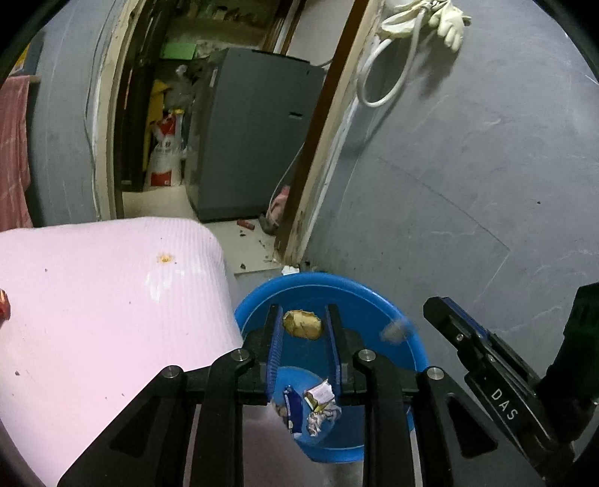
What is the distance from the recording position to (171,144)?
3.783ft

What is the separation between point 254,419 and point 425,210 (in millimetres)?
651

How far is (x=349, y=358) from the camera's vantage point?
77mm

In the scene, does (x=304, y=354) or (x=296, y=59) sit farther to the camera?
(x=296, y=59)

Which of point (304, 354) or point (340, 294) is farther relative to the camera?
point (304, 354)

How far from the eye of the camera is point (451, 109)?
1.458 ft

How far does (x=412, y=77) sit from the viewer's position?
1.688 feet

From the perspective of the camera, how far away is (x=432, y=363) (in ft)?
1.857

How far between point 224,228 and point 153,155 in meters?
0.733

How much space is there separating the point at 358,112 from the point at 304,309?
66.1cm

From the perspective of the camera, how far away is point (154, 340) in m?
0.114

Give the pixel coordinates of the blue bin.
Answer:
[408,336]

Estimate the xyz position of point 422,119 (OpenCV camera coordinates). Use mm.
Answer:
(363, -396, 532)

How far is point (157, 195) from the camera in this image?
3.867 feet

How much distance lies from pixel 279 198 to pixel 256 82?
1.913ft

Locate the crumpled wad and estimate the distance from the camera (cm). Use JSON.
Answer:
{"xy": [303, 324], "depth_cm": 11.6}

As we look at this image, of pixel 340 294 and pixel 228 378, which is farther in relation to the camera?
pixel 340 294

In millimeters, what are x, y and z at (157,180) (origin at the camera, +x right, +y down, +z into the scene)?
(-924, -461, 1221)

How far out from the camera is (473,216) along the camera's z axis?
18.01 inches
